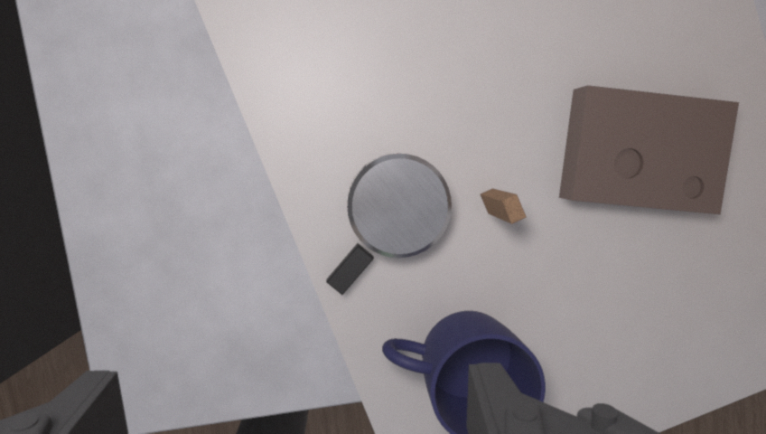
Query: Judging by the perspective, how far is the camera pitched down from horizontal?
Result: 82 deg
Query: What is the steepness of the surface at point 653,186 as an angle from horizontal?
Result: 0 deg
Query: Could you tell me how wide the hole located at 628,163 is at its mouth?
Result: 2.5 cm
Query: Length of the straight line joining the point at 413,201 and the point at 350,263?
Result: 7.6 cm
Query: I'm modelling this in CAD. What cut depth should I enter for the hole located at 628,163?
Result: 0.6 cm
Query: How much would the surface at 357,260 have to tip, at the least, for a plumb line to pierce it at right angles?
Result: 0 deg
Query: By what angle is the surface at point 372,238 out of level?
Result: 1 deg
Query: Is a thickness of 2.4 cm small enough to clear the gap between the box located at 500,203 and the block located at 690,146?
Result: yep
